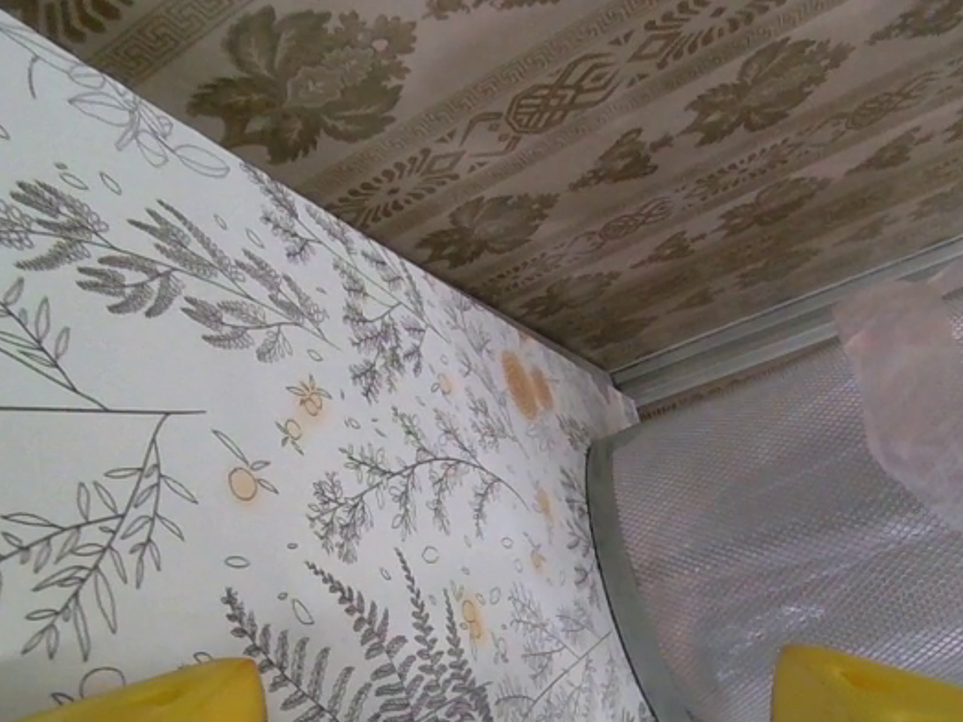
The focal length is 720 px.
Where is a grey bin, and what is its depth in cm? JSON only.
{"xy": [754, 533], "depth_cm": 37.2}
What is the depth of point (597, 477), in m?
0.44
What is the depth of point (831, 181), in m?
0.43
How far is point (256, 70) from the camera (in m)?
0.21
